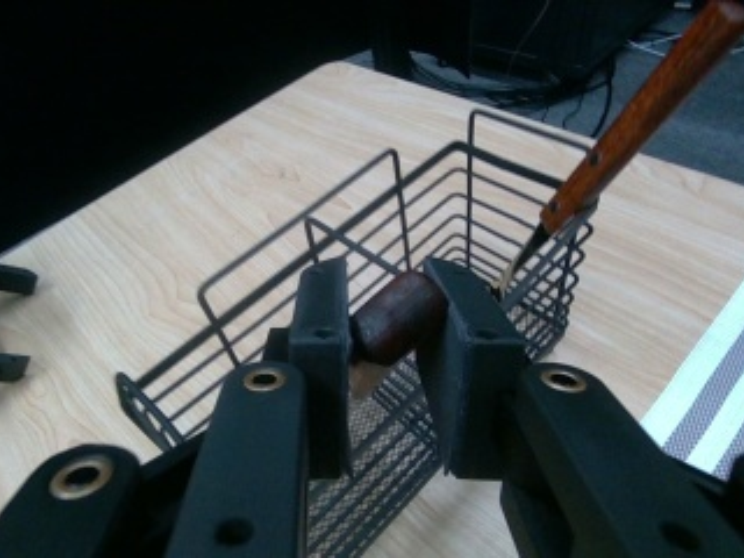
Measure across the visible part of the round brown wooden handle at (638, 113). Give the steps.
Actual size ≈ 1.4 cm
Endpoints: (627, 104), (655, 128)
Size in the image = √((655 - 627)² + (128 - 104)²) = 37 px
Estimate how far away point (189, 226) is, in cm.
46.4
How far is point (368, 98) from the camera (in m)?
0.562
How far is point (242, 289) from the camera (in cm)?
39.8
